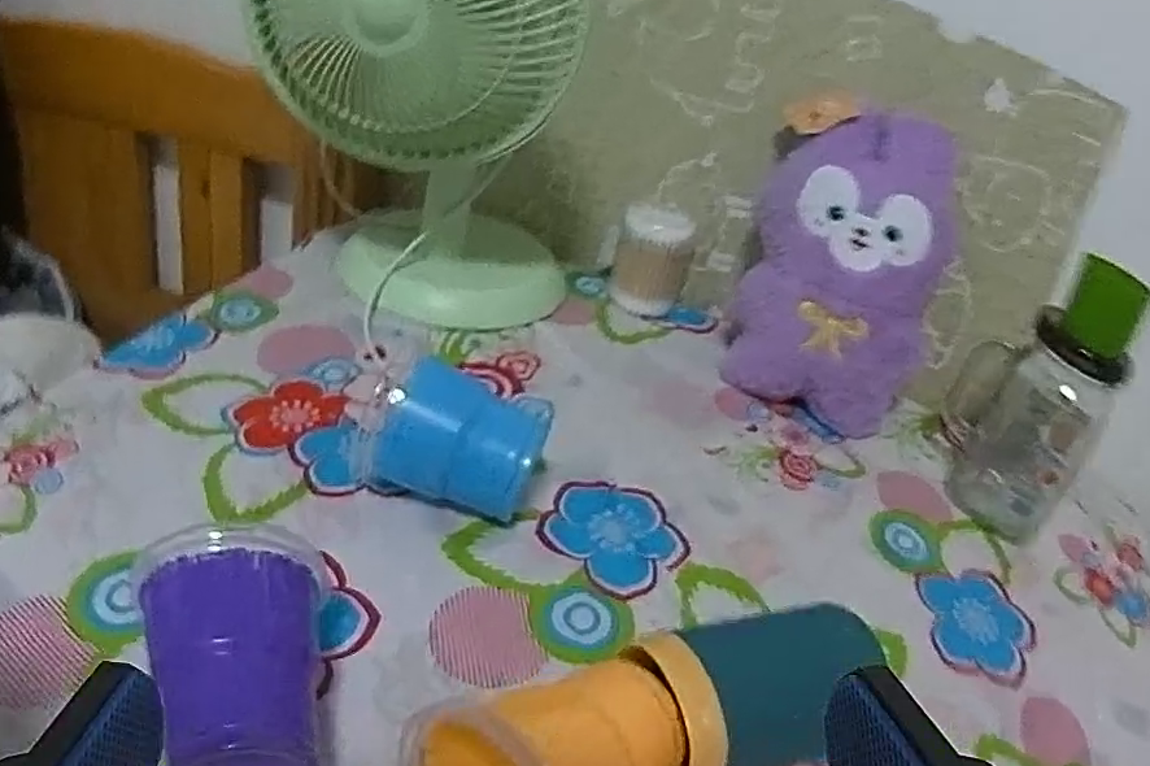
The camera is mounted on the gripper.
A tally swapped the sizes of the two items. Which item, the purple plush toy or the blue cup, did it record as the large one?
the blue cup
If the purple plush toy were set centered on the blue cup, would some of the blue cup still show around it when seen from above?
no
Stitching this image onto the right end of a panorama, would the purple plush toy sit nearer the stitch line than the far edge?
no
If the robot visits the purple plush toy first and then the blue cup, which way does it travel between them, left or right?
left
